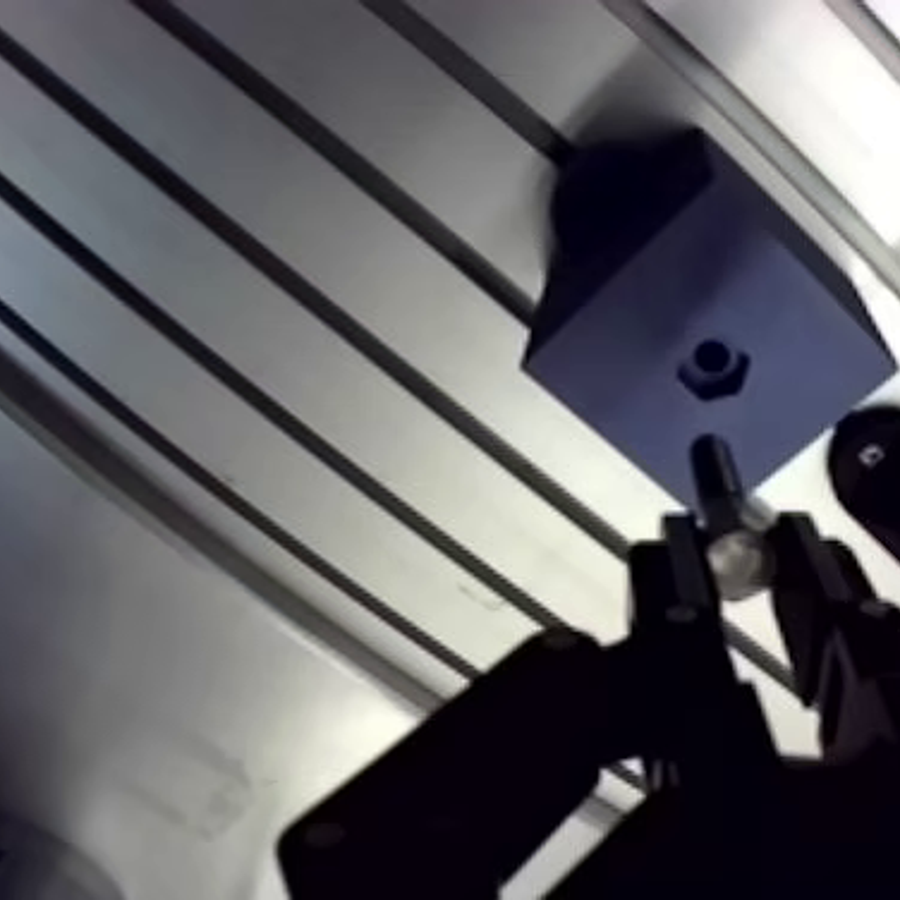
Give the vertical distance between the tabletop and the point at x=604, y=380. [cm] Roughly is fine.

7

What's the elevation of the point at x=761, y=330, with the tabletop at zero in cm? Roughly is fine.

7

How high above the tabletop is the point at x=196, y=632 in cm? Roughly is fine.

0

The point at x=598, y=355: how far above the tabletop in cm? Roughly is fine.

7

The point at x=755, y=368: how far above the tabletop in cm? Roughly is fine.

7

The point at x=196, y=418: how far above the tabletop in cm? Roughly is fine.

0

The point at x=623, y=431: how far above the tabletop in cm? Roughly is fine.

7

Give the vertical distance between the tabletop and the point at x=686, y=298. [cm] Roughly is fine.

7

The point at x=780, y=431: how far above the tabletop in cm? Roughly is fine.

7

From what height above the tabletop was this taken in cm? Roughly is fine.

30

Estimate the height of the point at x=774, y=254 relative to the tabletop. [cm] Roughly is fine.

7

